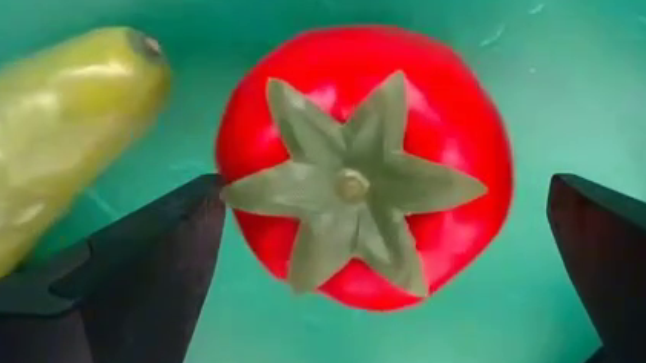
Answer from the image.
As seen in the photo, from the gripper the green cucumber at (2, 175) is off to the left.
Since the green cucumber at (2, 175) won't move, the red tomato at (362, 189) must go to the left in the image to meet it.
